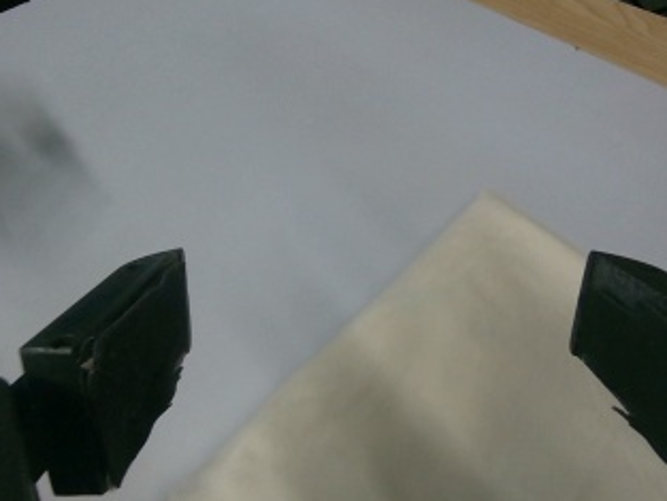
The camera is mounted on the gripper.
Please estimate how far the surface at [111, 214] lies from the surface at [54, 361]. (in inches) Around 8.7 inches, point to point.
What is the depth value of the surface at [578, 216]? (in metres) Roughly 0.224 metres.
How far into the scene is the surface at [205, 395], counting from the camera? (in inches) Somewhere near 7.7 inches.
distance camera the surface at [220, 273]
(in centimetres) Close to 22.9 centimetres.
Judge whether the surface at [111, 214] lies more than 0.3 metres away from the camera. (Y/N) N
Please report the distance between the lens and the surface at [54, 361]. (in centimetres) Its depth is about 5.9 centimetres.
